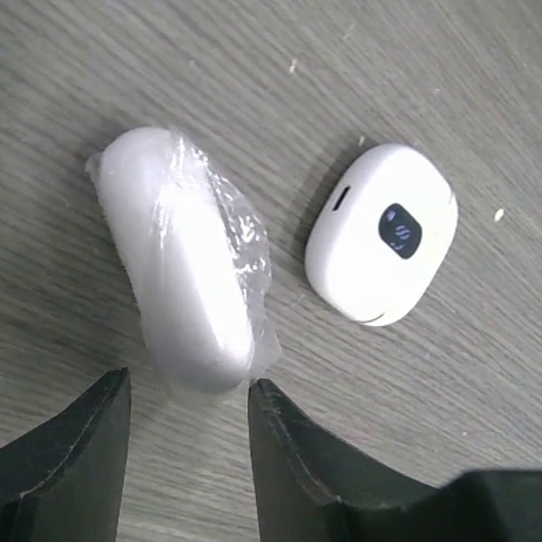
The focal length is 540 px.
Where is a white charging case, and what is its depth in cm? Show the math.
Position in the image: (383, 233)
Edges: (340, 309), (426, 159)
Apparent size = sqrt((426 - 340)**2 + (309 - 159)**2) = 173 px
Real size ~ 5.1 cm
Depth = focal length * real size / apparent size = 540 * 5.1 / 173 = 15.9 cm
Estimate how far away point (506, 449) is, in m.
0.261
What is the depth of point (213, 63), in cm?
14.3
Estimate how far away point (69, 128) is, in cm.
13.1
